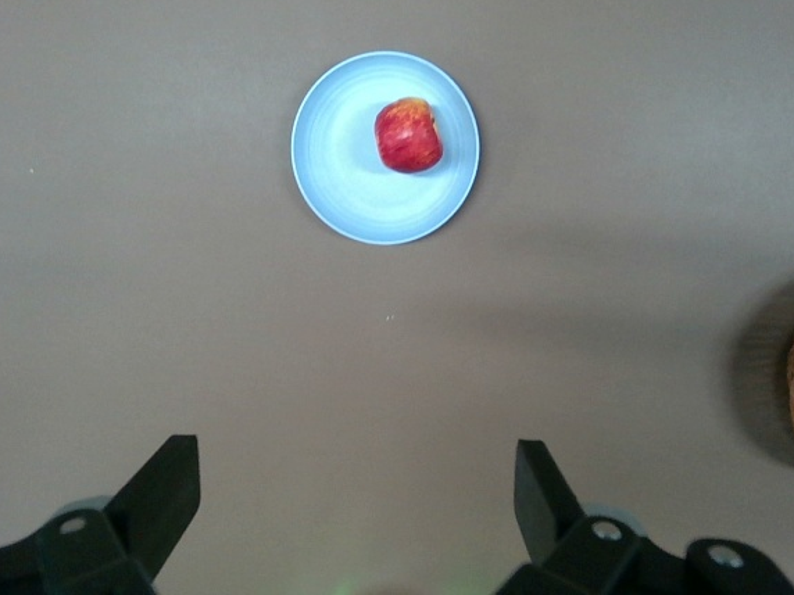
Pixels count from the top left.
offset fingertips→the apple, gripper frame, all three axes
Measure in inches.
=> right 1.1 inches, up 6.2 inches, forward 14.1 inches
